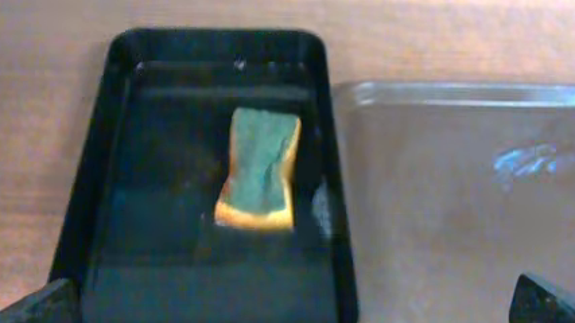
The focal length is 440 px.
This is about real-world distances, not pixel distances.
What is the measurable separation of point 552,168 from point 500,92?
0.285 feet

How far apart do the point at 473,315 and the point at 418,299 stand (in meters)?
0.039

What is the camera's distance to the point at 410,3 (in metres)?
0.488

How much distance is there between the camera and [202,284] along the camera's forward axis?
0.306 meters

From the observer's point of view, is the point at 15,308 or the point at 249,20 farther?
the point at 249,20

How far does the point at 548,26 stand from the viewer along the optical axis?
47.9cm

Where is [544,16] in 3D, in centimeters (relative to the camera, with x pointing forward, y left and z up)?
(49.0, -29.9, 16.8)

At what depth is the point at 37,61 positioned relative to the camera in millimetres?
411

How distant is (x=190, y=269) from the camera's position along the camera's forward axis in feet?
1.020

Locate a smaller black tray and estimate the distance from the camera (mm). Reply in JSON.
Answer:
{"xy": [204, 185], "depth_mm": 347}

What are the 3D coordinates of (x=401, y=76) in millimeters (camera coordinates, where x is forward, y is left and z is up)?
(425, -113, 84)

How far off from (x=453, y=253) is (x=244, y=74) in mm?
239

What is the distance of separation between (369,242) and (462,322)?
0.082 m

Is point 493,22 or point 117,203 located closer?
point 117,203

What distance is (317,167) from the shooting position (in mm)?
359

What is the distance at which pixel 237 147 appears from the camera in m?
0.335

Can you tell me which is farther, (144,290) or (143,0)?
(143,0)

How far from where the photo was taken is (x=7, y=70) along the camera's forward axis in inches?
15.86
